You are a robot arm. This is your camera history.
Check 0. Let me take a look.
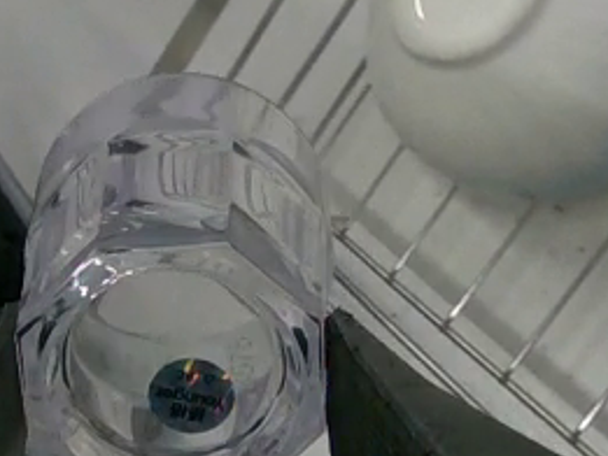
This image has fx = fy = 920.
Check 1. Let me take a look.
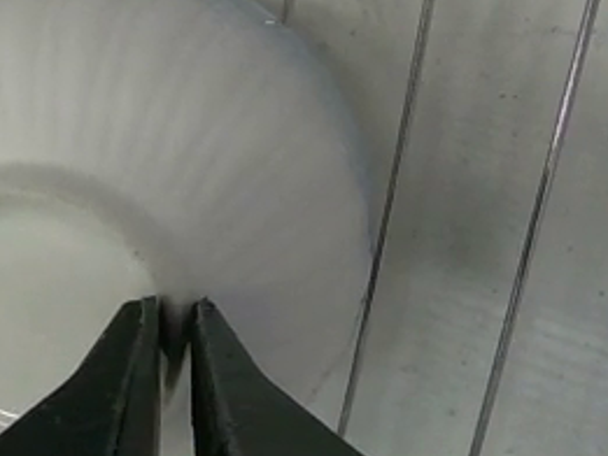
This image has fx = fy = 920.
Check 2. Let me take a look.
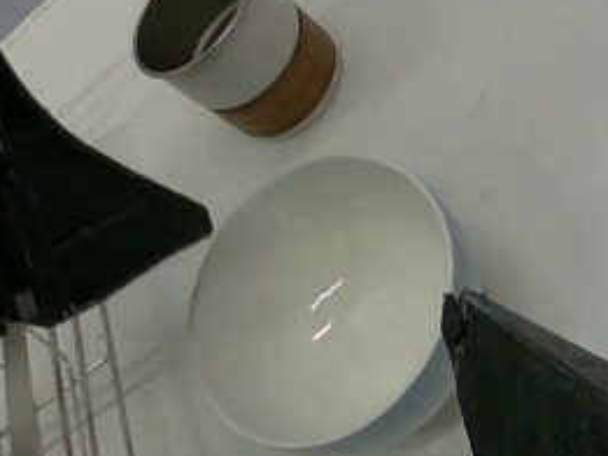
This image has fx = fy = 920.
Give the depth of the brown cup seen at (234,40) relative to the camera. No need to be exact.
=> 41cm
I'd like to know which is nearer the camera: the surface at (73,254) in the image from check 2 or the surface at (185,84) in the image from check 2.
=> The surface at (73,254) in the image from check 2
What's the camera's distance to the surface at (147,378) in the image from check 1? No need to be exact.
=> 11cm
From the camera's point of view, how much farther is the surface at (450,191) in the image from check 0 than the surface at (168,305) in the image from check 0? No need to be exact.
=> 25cm
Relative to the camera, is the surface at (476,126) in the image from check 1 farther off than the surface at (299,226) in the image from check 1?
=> Yep
